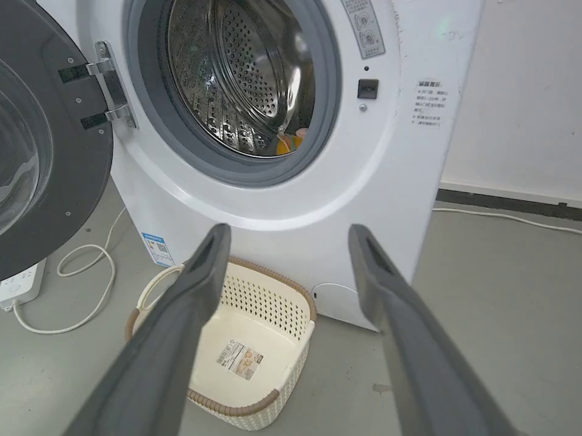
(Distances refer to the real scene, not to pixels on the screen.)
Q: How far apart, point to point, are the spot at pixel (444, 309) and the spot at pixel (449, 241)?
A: about 230 mm
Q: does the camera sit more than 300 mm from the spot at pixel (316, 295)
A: yep
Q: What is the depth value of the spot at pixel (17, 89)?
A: about 377 mm
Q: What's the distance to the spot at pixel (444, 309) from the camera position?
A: about 659 mm
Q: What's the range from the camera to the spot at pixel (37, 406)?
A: about 540 mm
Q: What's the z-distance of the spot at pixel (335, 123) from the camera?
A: about 393 mm
